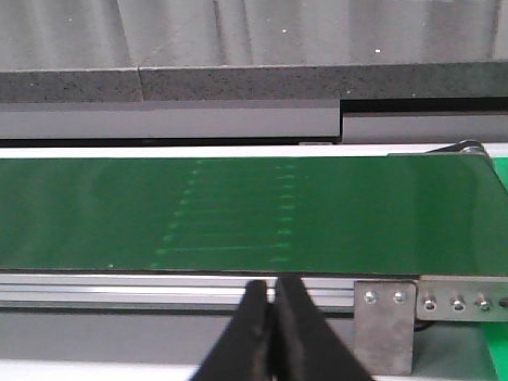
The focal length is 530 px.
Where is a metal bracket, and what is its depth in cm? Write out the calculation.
Location: (384, 303)
Edge pixels: (354, 328), (413, 328)
Size in the image = 413 - 354 = 59 px
Real size ≈ 3.3 cm
Depth = focal length · real size / size in the image = 530 · 3.3 / 59 = 29.6 cm
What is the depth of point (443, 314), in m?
0.296
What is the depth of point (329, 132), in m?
0.619
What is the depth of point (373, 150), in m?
0.600
